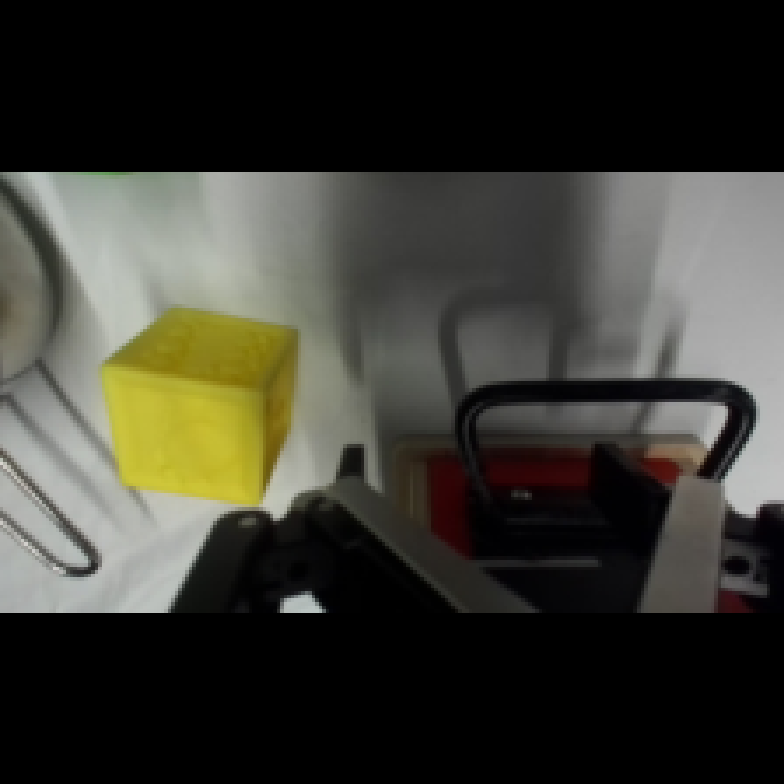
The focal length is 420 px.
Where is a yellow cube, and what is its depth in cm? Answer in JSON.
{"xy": [201, 404], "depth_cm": 15.1}
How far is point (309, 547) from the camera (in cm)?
10.1
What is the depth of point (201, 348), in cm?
16.3
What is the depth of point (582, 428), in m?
0.21
